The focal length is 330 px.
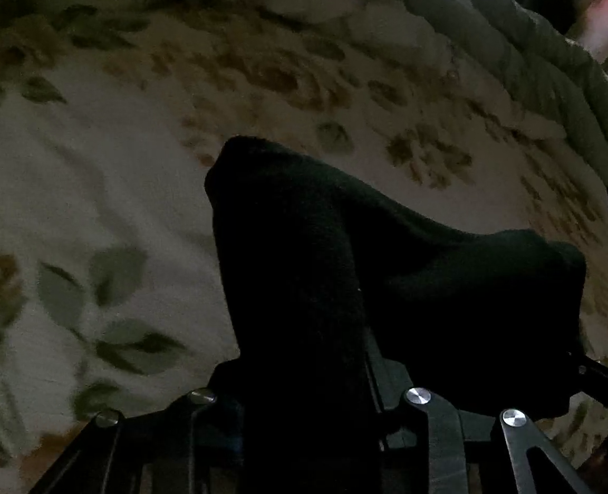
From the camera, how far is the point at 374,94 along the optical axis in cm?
40.1

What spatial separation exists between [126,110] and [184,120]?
0.061 meters

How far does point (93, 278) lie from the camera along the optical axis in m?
0.179

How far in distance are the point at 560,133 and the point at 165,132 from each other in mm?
825

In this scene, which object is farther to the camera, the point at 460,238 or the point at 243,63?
the point at 243,63

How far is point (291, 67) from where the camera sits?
0.367 metres

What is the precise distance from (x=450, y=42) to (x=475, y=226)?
359 mm

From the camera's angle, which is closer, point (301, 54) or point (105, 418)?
point (105, 418)

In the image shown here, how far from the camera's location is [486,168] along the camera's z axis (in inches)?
16.65

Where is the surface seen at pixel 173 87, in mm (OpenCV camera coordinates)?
(-135, -165, 288)

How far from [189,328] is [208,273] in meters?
0.040

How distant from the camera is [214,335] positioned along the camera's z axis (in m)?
0.190

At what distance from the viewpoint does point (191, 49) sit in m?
0.327

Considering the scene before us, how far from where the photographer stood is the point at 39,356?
0.139 meters

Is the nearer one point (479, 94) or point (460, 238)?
point (460, 238)

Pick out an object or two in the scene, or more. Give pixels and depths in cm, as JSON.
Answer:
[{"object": "cream blanket", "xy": [53, 192], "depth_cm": 19.4}, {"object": "black pants", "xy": [369, 265], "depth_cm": 12.9}, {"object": "rolled pale-green quilt", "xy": [504, 21], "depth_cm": 46.8}]

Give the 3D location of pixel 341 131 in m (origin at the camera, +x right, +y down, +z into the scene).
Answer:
(0.040, -0.125, 0.334)

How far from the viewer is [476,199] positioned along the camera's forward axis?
36.8 cm
